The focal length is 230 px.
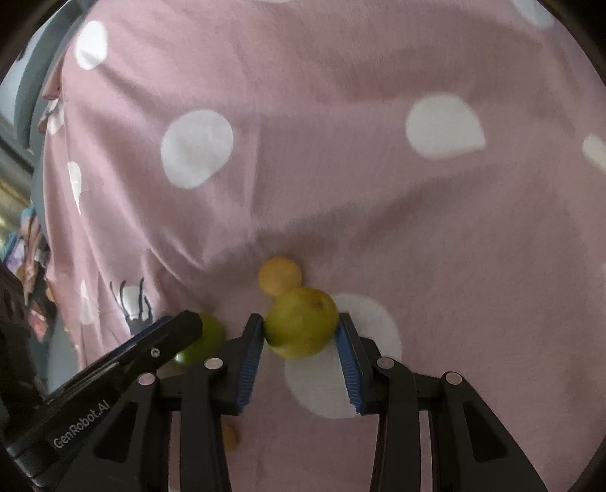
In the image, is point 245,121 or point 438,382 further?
point 245,121

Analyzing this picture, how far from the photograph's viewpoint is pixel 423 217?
0.120m

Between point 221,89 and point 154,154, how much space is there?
0.083 metres

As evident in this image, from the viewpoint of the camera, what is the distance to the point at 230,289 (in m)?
0.165

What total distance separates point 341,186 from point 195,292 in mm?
131

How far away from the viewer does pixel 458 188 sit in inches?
4.23

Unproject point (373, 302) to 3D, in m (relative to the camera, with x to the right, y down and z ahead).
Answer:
(0.039, 0.024, 0.124)

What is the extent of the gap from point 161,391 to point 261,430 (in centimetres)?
8.2

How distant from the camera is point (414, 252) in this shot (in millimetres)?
122

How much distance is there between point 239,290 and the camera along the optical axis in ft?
0.531

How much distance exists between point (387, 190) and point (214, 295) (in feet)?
0.460

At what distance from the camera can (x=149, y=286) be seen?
16.8 cm

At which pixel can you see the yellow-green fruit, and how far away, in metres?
[302, 322], 0.101 metres

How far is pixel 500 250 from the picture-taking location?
92 mm

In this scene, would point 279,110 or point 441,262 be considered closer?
point 441,262

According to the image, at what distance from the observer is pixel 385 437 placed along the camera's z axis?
4.6 centimetres

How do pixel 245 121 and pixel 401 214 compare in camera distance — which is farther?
pixel 245 121

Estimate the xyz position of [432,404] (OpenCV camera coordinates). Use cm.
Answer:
(4.7, 5.2, 6.2)
